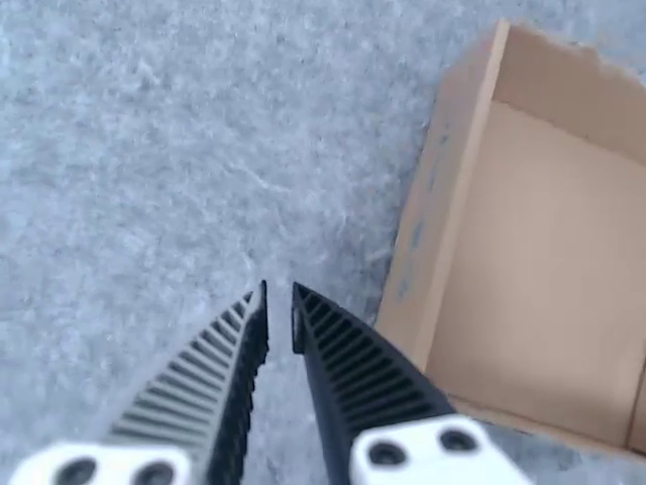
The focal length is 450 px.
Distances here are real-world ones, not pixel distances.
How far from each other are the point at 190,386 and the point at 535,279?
0.193 meters

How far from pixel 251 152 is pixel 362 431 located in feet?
0.449

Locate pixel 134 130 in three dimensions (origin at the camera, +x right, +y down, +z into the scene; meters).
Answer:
(-0.078, -0.048, 0.189)

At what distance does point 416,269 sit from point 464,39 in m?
0.133

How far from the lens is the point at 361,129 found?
20.7cm

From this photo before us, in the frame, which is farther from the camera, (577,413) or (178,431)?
(577,413)

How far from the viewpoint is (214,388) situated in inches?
3.63

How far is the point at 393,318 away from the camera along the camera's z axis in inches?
7.13

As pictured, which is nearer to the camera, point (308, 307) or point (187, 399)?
point (187, 399)

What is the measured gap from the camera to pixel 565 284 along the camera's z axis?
233mm

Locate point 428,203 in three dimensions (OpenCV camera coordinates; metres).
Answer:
(0.043, -0.017, 0.187)

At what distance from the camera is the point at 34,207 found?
0.183 m

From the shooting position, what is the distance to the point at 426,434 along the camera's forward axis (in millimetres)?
77

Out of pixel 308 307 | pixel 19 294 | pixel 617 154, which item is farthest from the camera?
pixel 617 154

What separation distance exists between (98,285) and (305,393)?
0.310 ft

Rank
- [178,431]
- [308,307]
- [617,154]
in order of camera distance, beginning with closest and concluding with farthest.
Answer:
1. [178,431]
2. [308,307]
3. [617,154]

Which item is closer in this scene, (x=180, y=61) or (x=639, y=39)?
(x=180, y=61)

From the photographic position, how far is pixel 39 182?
0.602 feet

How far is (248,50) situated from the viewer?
196mm

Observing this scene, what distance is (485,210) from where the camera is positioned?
0.231m

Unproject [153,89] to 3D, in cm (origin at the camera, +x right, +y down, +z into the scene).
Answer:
(-7.0, -6.5, 19.1)

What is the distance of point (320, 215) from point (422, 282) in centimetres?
5.4

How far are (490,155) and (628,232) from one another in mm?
87
